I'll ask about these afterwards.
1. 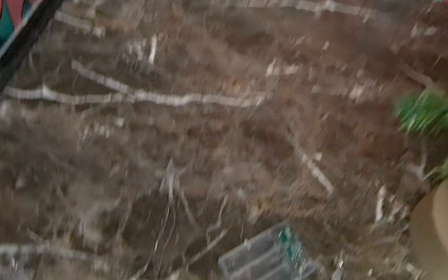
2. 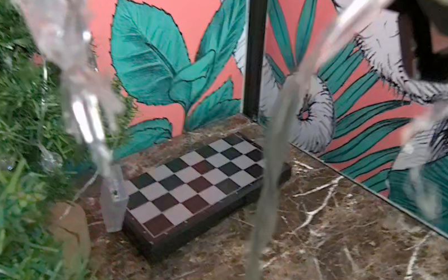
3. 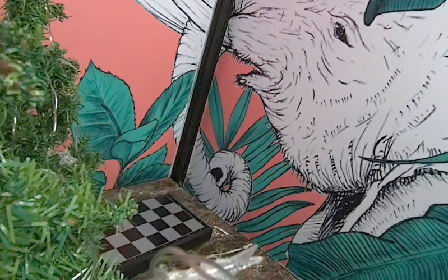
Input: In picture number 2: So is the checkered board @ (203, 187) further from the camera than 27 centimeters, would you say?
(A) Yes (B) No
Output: A
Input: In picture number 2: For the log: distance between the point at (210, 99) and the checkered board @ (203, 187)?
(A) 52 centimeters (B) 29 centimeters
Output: B
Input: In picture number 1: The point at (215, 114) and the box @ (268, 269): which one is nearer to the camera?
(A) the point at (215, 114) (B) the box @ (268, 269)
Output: B
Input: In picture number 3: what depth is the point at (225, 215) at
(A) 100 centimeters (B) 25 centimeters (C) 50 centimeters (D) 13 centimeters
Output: A
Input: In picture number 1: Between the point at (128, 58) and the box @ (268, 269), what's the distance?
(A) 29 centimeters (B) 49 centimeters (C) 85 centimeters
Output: A
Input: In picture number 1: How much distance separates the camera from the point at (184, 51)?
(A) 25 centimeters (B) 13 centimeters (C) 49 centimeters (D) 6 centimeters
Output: C
